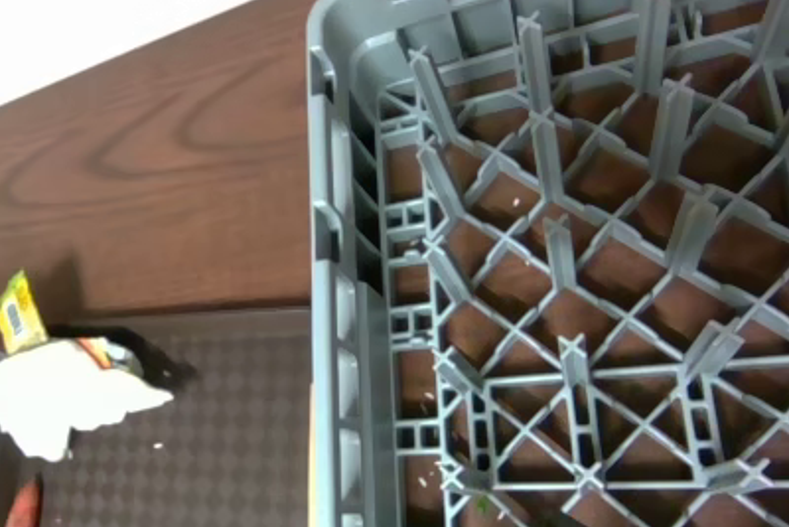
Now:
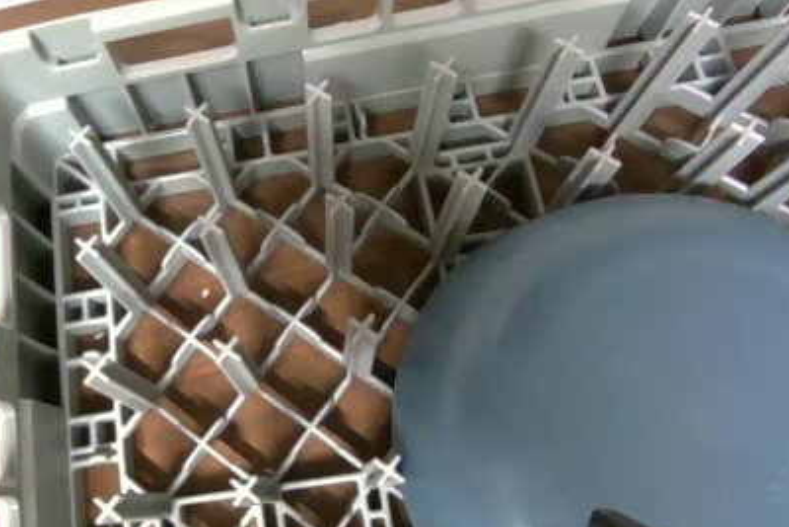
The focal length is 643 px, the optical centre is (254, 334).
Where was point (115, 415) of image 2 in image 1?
[431, 306]
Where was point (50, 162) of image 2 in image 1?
[375, 92]
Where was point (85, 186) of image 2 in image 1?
[405, 111]
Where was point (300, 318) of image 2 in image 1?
[619, 217]
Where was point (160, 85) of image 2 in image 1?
[482, 10]
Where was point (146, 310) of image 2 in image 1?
[461, 217]
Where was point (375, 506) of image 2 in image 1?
[696, 396]
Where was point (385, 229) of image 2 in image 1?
[718, 129]
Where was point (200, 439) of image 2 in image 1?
[513, 325]
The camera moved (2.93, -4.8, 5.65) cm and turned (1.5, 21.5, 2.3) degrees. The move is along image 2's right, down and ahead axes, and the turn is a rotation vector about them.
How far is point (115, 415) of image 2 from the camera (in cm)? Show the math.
Same point in image 1: (431, 306)
Lens distortion: small
With the camera's turn undone = (431, 306) rotated by (-1.5, -21.5, -2.3) degrees = (184, 322)
Shift in y = 322 - 415 = -93 px
Pixels from centre = 322 - 334 = -12 px
Depth = (focal length * move down - pixels from centre * move ahead) / shift = (643 * (-4.8) - (-12) * 5.65) / (-93) = (-3086.4 - (-67.8)) / (-93) = -3018.6 / (-93) = 32.5 cm
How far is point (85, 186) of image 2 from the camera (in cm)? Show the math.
Same point in image 1: (405, 111)
Lens distortion: small
With the camera's turn undone = (405, 111) rotated by (-1.5, -21.5, -2.3) degrees = (152, 132)
Shift in x = 152 - 85 = 67 px
Pixels from centre = 152 - 254 = -102 px
Depth = (focal length * move right - pixels from centre * move ahead) / shift = (643 * 2.93 - (-102) * 5.65) / 67 = (1883.99 - (-576.3)) / 67 = 2460.29 / 67 = 36.7 cm
